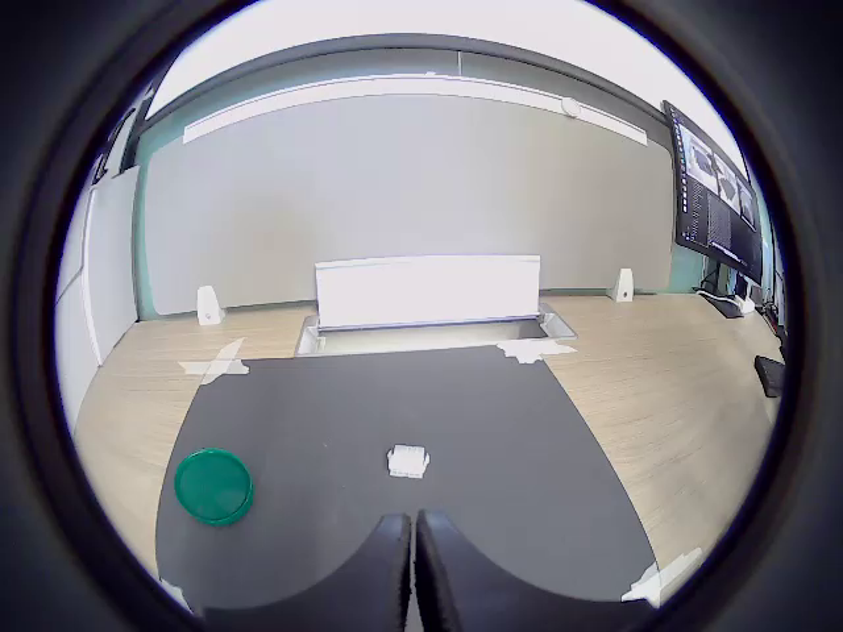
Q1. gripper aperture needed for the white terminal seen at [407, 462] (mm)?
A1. about 31 millimeters

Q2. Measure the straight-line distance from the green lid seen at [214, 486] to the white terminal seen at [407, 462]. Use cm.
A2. about 16.6 centimeters

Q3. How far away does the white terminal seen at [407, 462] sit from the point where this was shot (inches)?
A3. about 10.2 inches

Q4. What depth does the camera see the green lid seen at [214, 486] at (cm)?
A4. about 21.6 centimeters

